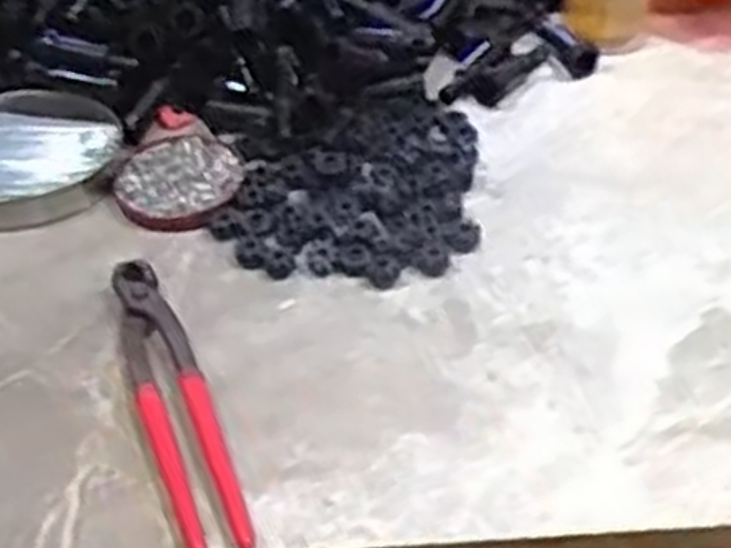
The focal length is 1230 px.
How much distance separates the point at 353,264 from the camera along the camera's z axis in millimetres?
703

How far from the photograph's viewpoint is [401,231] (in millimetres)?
716

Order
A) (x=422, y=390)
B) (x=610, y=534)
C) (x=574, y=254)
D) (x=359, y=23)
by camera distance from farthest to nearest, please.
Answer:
(x=359, y=23) > (x=574, y=254) > (x=422, y=390) > (x=610, y=534)

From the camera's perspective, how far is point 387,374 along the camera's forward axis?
64.8 cm

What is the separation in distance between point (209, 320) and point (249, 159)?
0.135 m

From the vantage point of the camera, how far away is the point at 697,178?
0.763m

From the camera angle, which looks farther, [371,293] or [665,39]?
[665,39]

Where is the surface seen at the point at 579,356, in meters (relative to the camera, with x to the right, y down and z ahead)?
(0.111, 0.043, 0.654)

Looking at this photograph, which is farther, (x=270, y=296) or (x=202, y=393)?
(x=270, y=296)

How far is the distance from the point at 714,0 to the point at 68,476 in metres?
0.562

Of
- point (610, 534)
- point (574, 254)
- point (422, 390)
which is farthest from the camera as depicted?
point (574, 254)

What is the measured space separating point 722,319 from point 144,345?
310 mm

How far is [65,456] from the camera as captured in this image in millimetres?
606

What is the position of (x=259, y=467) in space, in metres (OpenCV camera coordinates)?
(-0.052, 0.096, 0.604)

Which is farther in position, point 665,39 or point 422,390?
point 665,39

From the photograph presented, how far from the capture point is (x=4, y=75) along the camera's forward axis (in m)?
0.789

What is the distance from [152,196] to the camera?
74.6 cm

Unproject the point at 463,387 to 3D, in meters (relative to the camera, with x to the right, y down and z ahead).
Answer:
(0.050, 0.058, 0.641)

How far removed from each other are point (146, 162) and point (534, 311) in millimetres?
263

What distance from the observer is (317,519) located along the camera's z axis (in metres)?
0.583

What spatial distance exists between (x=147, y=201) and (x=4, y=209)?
87 mm

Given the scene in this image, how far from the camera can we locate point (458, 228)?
718 mm

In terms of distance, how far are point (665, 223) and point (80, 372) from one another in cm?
34.7
